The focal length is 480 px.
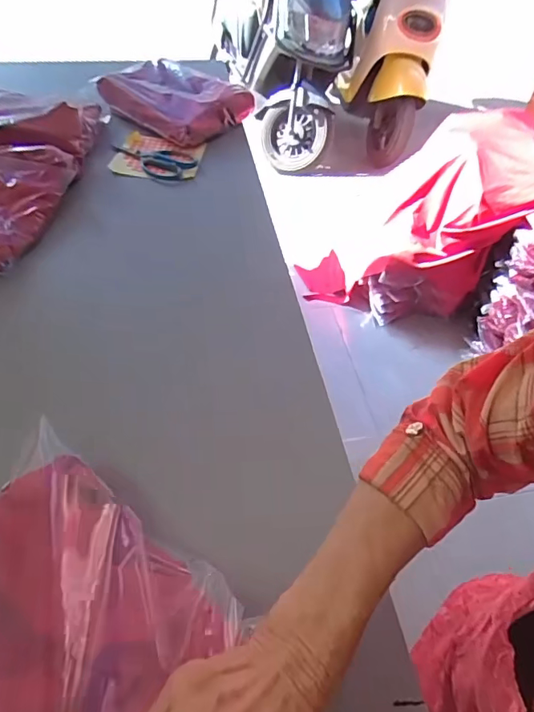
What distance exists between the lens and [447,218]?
1.594 meters

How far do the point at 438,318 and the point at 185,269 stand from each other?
3.820 ft

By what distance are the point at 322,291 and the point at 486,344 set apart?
0.584 meters

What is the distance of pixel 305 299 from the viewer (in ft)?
5.881

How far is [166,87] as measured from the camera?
0.986m

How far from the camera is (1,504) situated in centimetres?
41.0

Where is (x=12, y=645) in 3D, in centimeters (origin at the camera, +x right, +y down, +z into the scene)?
(-17.5, 19.9, 33.2)

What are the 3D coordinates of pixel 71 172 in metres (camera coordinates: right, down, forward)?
(-0.317, -0.298, 0.786)

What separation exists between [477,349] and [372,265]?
0.442 meters

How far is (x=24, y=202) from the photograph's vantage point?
28.66 inches

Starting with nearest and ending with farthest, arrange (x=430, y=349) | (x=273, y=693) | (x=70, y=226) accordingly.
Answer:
(x=273, y=693), (x=70, y=226), (x=430, y=349)

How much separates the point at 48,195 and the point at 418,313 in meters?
1.273

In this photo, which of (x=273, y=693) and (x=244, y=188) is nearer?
(x=273, y=693)

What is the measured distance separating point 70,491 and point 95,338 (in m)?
0.360

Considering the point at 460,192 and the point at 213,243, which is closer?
the point at 213,243

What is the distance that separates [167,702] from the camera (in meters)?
0.234

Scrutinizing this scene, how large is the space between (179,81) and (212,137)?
0.174 m

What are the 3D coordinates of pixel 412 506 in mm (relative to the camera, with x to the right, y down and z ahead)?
(90, 93, 301)

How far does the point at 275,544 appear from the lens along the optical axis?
1.439 ft

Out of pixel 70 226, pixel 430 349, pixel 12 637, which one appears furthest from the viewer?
pixel 430 349

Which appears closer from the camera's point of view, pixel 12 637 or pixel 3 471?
pixel 12 637

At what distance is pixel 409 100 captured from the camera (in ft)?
7.994

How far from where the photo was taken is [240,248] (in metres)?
0.824
